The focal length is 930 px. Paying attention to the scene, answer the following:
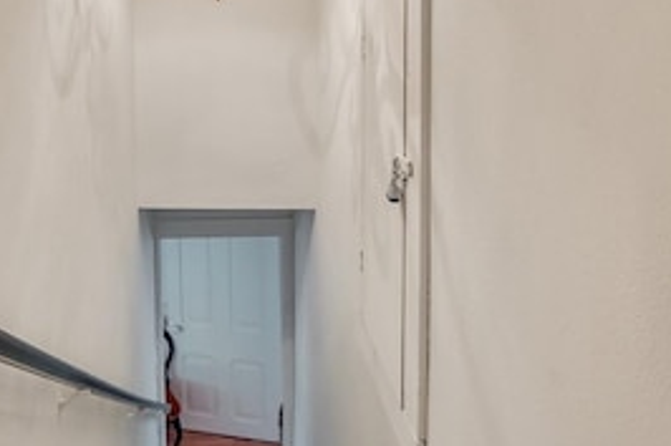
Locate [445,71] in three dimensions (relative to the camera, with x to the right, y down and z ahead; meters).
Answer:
(0.25, -0.36, 2.22)

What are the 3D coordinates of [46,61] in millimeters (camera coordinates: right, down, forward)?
(-750, -419, 2331)

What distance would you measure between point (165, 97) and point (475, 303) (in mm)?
2575

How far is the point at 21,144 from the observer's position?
2.05m

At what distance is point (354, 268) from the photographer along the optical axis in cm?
345

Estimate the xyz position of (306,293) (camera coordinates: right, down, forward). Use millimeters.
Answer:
(-163, 364, 4925)

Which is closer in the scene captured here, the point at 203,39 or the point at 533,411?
the point at 533,411

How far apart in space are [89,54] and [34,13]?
734 mm

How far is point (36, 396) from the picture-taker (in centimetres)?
207

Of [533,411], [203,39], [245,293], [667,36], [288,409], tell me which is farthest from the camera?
[245,293]

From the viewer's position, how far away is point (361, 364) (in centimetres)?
337

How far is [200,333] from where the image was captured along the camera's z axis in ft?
23.4

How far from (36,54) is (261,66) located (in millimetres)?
2141

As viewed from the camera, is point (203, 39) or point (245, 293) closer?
point (203, 39)

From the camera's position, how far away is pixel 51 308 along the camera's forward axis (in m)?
2.36

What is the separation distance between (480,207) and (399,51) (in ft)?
2.56

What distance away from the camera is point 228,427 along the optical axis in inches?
284

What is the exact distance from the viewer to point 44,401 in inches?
84.4

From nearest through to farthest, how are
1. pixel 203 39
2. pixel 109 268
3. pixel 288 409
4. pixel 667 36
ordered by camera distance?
pixel 667 36 < pixel 109 268 < pixel 203 39 < pixel 288 409

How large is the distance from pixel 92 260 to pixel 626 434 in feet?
6.62

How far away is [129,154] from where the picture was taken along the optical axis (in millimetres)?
4025

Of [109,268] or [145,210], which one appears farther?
[145,210]

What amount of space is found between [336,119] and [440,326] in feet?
5.60
